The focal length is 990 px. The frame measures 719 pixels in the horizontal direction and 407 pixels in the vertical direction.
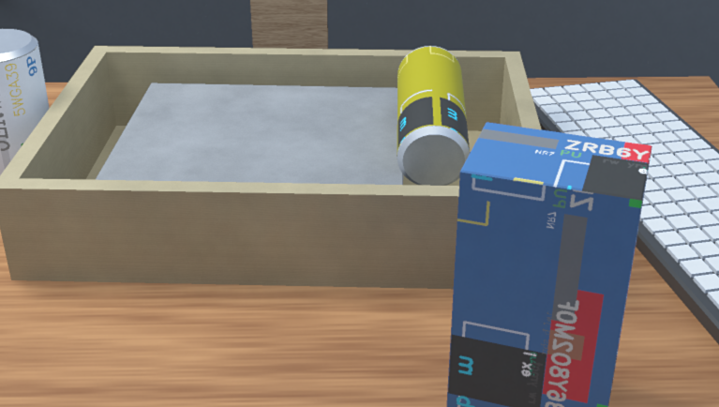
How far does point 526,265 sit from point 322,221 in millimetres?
191

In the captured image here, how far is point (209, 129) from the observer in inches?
31.06

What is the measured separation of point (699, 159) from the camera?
82.1 centimetres

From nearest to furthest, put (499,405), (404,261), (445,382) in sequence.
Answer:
(499,405), (445,382), (404,261)

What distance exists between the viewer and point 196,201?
0.662 meters

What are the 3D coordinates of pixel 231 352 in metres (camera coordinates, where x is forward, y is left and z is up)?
(0.631, 0.082, -0.095)

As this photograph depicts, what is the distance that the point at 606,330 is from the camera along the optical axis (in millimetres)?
516

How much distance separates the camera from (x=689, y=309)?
665mm

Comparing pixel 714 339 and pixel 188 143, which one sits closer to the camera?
pixel 714 339

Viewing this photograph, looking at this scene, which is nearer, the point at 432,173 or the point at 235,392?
the point at 235,392

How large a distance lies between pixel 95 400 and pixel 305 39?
1.411 meters

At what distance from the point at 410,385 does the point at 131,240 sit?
0.723 ft

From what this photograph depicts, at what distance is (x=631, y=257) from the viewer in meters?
0.491

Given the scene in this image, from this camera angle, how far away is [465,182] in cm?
50.1

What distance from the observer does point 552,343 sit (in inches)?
20.92

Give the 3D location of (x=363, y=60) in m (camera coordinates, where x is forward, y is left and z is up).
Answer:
(0.869, -0.003, 0.126)

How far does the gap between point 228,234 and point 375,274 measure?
10.5 centimetres
